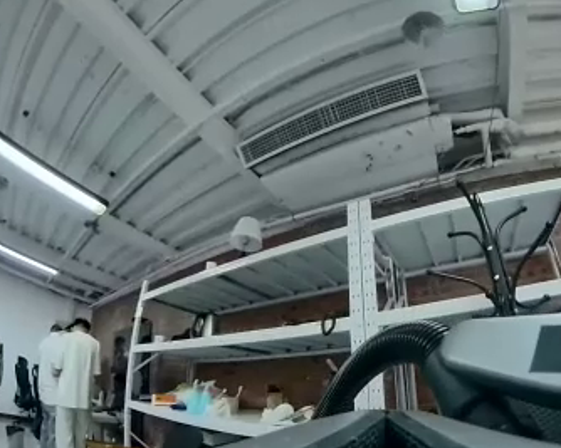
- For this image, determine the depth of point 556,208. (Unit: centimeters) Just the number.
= 73.2
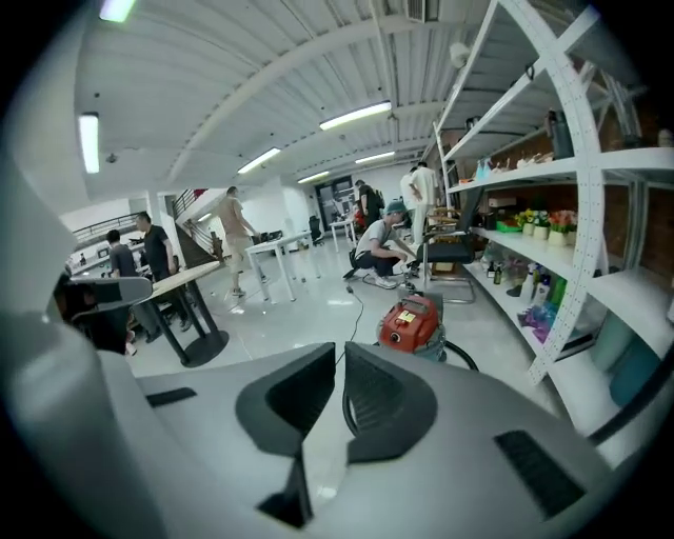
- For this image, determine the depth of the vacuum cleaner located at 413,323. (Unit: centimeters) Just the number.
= 61.0
